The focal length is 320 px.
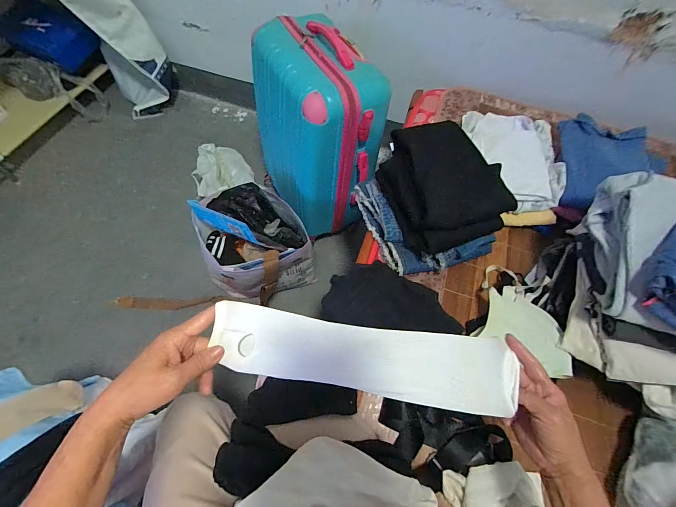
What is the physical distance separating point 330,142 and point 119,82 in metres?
1.237

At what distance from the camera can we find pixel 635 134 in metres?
0.777

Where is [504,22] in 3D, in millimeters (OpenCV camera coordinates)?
(505, -703, 961)

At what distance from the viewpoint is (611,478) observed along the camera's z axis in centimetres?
53.3

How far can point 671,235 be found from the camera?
47.8 cm

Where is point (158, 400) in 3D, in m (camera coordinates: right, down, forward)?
(-0.173, 0.142, 0.319)

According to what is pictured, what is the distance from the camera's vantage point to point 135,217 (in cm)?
127.3

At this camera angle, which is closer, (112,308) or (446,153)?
(446,153)

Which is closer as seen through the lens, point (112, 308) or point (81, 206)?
point (112, 308)

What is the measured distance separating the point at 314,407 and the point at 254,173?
1.081 metres

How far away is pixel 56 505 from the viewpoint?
0.877 ft

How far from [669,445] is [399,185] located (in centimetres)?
60.7

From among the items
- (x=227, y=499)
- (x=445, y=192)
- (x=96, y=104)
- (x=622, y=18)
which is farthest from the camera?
(x=96, y=104)

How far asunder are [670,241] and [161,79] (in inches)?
66.51

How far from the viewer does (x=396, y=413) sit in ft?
1.852

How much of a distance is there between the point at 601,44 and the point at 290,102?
0.937 metres

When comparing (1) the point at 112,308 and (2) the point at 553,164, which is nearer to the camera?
(2) the point at 553,164

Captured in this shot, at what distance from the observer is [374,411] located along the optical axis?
580 millimetres

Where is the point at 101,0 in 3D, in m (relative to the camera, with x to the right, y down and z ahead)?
(-0.813, -0.875, 1.103)

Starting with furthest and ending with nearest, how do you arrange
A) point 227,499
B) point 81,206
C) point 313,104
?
point 81,206 → point 313,104 → point 227,499

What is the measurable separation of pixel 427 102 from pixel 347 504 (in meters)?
0.975

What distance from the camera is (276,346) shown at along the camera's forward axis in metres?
0.376

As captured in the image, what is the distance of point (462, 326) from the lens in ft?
2.064
